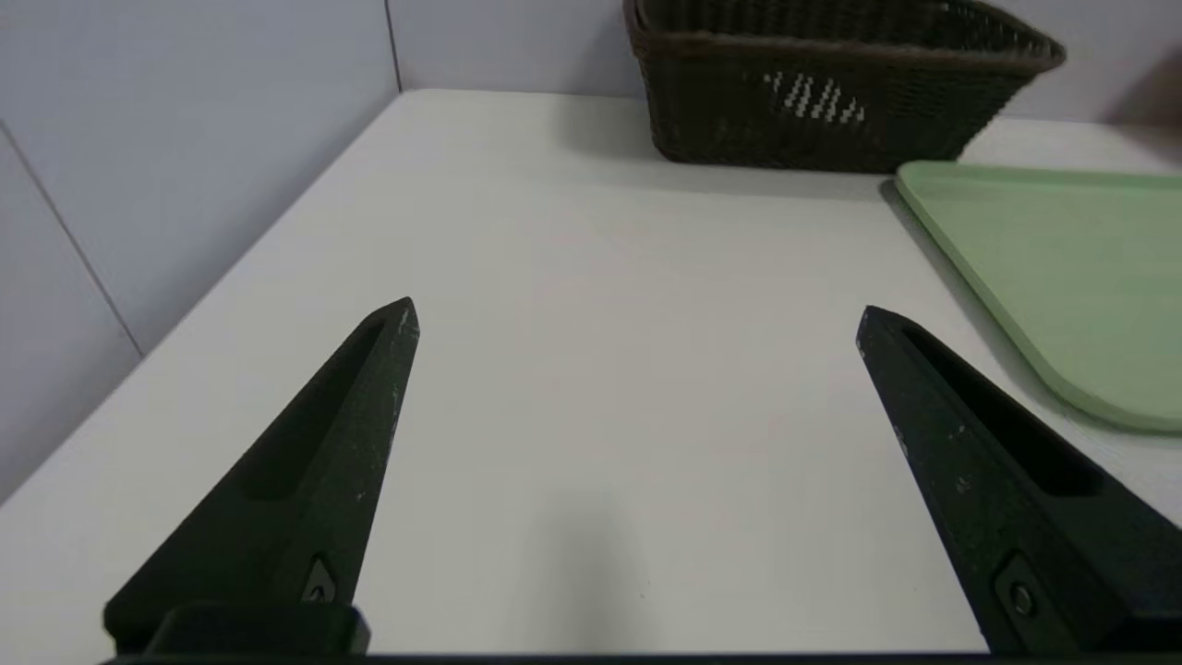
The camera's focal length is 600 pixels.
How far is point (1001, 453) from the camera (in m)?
0.080
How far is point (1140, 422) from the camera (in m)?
0.256
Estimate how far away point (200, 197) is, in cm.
33.5
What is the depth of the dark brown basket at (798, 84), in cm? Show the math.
True size: about 25.0 cm
Edges: (646, 86), (1022, 86)
Size in the image = 1022 - 646 = 376 px
Distance = focal length * true size / size in the image = 600 * 25.0 / 376 = 39.9 cm
